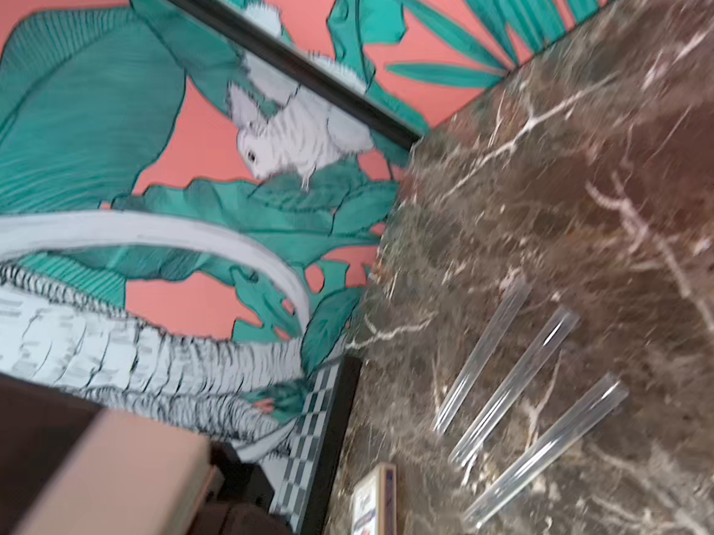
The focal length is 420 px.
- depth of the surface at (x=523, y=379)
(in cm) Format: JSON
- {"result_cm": 28.0}
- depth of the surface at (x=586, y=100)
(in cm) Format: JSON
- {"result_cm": 33.2}
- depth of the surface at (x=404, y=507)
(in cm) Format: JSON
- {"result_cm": 36.3}
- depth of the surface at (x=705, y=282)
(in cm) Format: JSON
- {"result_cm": 18.3}
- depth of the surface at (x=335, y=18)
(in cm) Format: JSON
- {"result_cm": 60.7}
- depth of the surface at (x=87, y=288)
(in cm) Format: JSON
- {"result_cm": 64.8}
